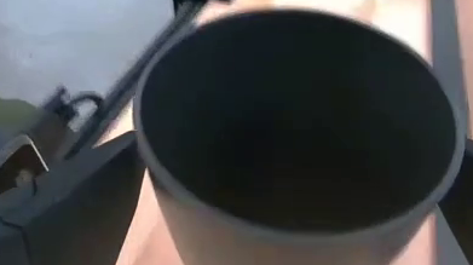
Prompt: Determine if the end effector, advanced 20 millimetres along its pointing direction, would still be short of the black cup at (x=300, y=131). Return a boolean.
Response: true

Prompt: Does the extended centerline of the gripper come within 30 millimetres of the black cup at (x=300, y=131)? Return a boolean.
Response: true

